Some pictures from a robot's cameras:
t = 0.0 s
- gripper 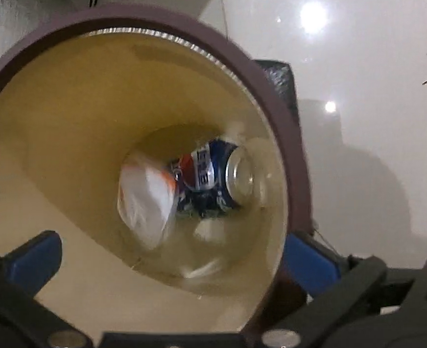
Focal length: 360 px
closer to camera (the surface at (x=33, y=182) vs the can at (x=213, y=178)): the surface at (x=33, y=182)
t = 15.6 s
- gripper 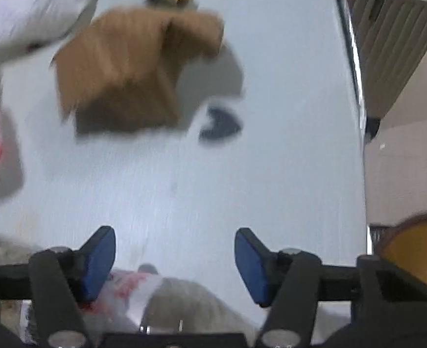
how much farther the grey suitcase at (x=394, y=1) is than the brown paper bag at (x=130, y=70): 16 inches
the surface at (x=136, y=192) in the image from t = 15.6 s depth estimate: 8 inches
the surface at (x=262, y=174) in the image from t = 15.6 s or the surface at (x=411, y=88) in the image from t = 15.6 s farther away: the surface at (x=411, y=88) in the image from t = 15.6 s
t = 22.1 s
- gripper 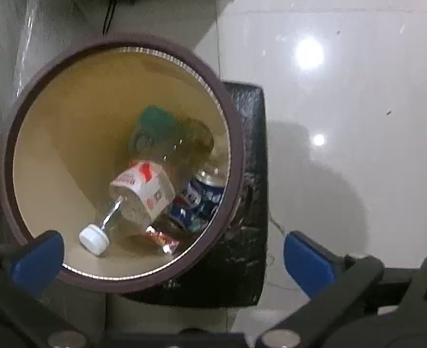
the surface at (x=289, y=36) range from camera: 33 inches
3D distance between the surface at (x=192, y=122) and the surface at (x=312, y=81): 18 inches
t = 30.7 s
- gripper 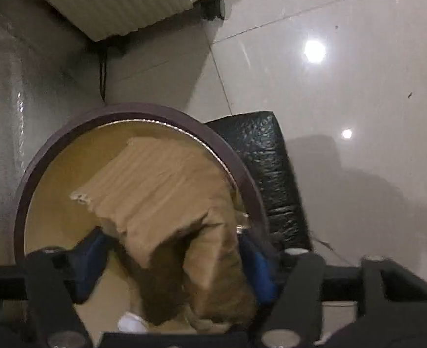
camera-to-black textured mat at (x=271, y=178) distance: 21 inches
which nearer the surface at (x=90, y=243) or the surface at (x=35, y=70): the surface at (x=90, y=243)
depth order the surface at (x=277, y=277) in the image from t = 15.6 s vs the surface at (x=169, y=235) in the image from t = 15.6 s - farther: the surface at (x=169, y=235) in the image from t = 15.6 s
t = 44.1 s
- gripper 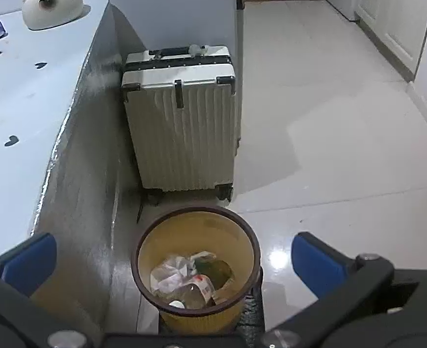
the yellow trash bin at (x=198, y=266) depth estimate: 33 inches
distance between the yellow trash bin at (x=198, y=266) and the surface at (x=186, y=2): 31 inches
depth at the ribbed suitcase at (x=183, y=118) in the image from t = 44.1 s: 44 inches
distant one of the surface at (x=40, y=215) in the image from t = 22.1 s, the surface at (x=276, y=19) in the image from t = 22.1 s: the surface at (x=276, y=19) in the image from t = 22.1 s
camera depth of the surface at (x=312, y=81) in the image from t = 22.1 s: 32 inches
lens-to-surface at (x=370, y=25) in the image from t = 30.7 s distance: 30 inches
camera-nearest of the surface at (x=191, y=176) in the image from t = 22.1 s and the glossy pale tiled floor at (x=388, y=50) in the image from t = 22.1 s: the surface at (x=191, y=176) in the image from t = 22.1 s
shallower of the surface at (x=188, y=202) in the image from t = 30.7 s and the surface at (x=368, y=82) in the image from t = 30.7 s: the surface at (x=188, y=202) in the image from t = 30.7 s
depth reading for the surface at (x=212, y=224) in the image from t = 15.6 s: 8 inches
